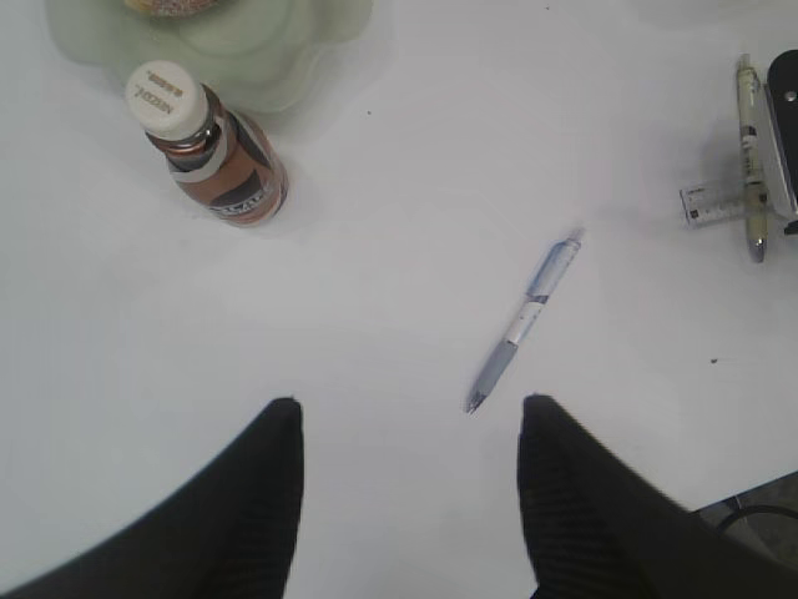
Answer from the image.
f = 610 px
* **the blue-grey pen at (x=564, y=252) ahead of fingertips along the gripper's axis:** 29.9 cm
* **the blue-grey pen at (x=564, y=252) lateral offset from jaws:** right by 10.8 cm
